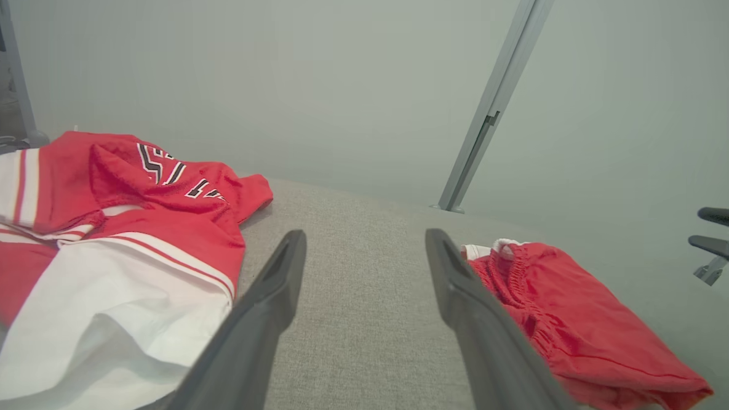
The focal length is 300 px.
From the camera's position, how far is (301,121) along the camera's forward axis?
27.04 inches

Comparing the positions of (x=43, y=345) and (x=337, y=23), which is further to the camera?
(x=337, y=23)

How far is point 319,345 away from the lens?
0.702ft

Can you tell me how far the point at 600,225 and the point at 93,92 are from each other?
1.339 m

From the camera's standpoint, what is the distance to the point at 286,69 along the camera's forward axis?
635mm

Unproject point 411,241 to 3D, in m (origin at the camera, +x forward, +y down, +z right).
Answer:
(0.363, 0.045, 0.057)

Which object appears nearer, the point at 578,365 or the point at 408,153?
the point at 578,365

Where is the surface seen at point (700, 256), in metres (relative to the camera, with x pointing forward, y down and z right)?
(0.936, 0.173, 1.149)

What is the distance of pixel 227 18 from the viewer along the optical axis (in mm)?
585

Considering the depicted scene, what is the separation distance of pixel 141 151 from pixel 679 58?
106.7 cm

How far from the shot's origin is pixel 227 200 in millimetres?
315

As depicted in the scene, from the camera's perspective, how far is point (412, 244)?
35.6cm

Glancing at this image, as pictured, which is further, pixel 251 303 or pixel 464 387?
pixel 464 387

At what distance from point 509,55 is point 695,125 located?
22.53 inches

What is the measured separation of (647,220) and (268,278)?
1.191 meters

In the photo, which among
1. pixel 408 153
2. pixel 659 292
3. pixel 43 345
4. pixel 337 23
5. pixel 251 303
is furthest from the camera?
pixel 408 153

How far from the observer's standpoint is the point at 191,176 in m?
0.303

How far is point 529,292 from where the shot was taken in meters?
0.276

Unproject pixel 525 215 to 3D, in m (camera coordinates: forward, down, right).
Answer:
(0.849, 0.030, 0.462)

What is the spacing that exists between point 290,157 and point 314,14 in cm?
29.9

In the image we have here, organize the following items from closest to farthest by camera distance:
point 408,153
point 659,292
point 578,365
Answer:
point 578,365 < point 659,292 < point 408,153

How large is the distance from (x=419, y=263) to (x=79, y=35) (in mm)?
775

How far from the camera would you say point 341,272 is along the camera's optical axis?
28.3 cm
